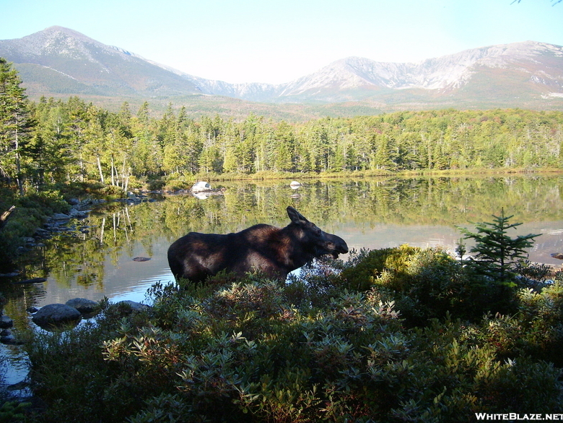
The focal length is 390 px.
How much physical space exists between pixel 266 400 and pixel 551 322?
3262mm

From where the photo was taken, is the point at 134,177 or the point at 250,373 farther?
the point at 134,177

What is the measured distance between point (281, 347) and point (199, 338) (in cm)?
74

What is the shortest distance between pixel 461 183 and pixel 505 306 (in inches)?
2018

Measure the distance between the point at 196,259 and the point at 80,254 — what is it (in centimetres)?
1086

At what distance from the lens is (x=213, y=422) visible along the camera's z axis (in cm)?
268

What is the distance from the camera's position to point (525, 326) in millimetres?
4069

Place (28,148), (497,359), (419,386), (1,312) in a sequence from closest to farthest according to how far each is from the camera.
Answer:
1. (419,386)
2. (497,359)
3. (1,312)
4. (28,148)

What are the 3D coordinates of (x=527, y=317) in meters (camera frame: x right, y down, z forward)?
(2.58, 1.11, 4.14)

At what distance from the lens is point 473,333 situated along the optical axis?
375cm

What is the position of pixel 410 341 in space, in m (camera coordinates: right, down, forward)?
(1.06, 1.07, 3.25)

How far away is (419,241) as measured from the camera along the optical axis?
15844 mm

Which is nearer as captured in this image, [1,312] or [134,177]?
[1,312]

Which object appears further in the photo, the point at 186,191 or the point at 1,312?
the point at 186,191

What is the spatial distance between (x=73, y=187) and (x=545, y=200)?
4092cm

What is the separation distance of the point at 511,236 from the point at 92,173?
4843cm

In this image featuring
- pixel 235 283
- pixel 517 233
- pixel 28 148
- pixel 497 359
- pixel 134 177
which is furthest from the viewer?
pixel 134 177

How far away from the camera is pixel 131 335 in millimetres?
3292

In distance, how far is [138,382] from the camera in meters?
3.05

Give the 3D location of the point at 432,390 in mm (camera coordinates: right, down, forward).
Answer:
(1064, 1255, 2775)

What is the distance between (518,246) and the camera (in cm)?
472

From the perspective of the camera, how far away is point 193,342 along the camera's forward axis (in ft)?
10.8

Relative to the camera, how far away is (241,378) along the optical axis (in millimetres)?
2633
